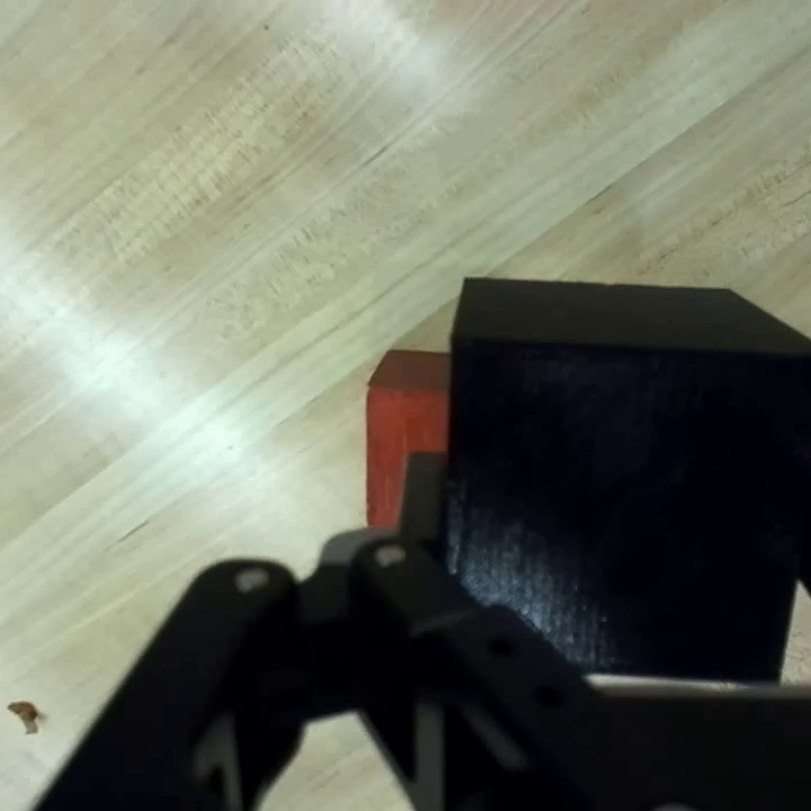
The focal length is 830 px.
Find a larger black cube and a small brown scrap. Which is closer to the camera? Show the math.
Larger black cube: at (641, 392), depth: about 14.1 cm
Small brown scrap: at (20, 707), depth: about 37.5 cm
Comparison: 14.1 < 37.5
Closer: larger black cube
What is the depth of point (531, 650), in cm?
9.2
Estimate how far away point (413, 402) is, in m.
0.264
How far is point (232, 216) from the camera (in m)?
0.298
